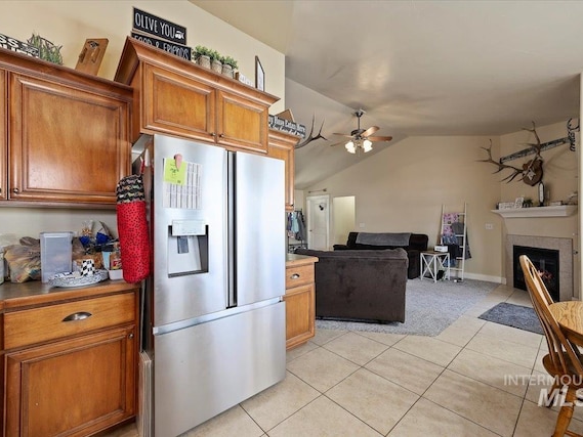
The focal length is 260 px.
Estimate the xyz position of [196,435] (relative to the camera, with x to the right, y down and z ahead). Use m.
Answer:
(-0.54, 1.25, 1.52)

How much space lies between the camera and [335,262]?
3.05 m

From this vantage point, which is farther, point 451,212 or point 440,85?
point 451,212

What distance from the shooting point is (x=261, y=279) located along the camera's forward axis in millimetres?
1795

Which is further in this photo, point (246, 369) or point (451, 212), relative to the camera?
point (451, 212)

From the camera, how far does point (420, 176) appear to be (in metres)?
6.09

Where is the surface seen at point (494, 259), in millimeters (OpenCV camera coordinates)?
(4055, 816, 5001)

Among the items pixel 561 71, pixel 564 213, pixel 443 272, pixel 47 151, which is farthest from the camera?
pixel 443 272

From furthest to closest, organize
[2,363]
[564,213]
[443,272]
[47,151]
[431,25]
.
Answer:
[443,272], [564,213], [431,25], [47,151], [2,363]

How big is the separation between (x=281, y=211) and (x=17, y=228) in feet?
5.24

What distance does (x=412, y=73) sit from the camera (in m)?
2.90

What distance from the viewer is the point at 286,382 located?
6.54 feet

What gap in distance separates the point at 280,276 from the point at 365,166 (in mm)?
6123

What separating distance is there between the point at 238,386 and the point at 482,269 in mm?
5533

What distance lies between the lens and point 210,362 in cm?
156

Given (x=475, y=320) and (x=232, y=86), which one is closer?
(x=232, y=86)

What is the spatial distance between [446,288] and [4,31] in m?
5.96

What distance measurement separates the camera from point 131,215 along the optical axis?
1.40m

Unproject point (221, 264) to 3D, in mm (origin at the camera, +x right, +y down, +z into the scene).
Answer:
(-423, 283, 1617)

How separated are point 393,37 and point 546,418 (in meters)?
3.07

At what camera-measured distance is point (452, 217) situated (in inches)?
219

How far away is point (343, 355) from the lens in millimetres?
2366

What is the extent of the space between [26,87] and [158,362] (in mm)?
1605
